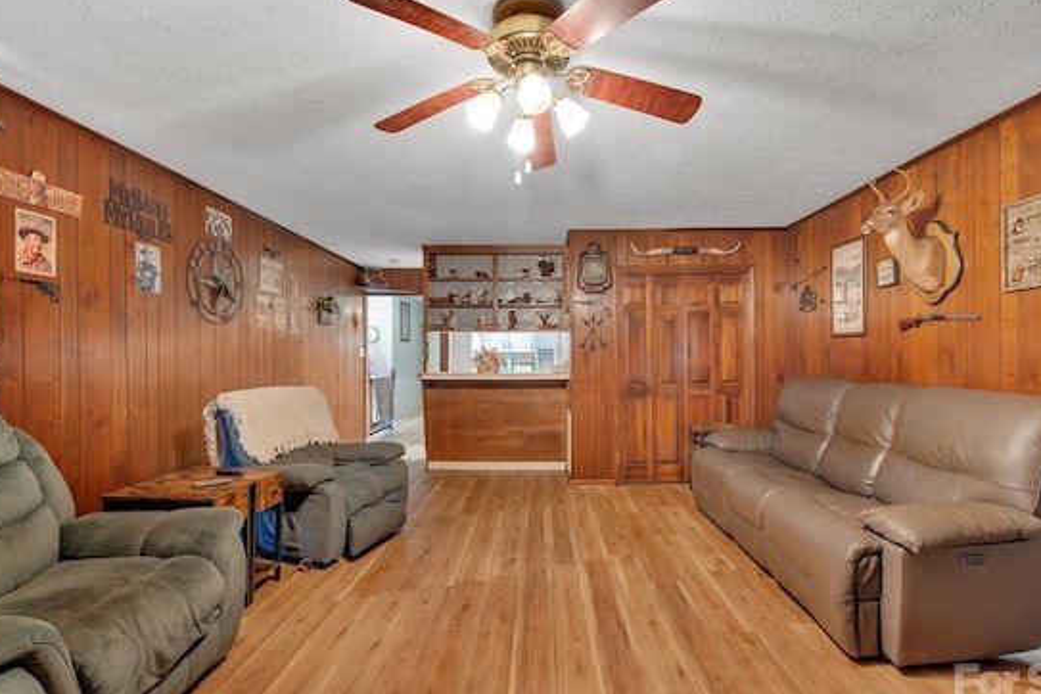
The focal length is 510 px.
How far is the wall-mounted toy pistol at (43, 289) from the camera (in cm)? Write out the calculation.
Endpoints: (17, 277), (59, 302)
Actual size ≈ 23.7 cm
Size in pixels = √((59 − 17)² + (302 − 277)²) = 49 px
Distance = focal length × actual size ÷ size in pixels = 510 × 23.7 ÷ 49 = 246.7 cm
